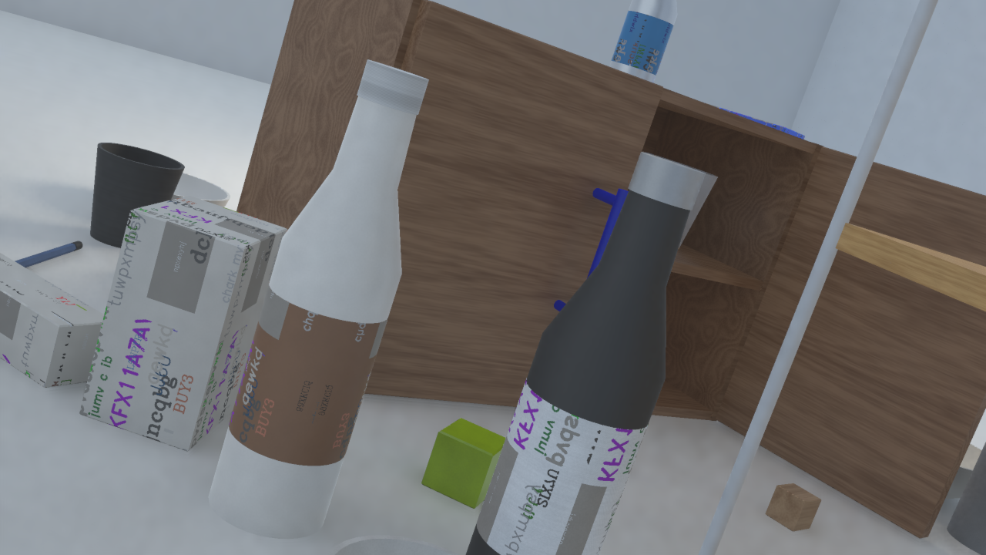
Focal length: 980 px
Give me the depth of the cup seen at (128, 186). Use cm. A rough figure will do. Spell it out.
Eighty-four centimetres
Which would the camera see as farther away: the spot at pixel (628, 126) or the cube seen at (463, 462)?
The spot at pixel (628, 126)
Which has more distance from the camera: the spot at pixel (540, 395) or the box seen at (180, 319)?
The box seen at (180, 319)
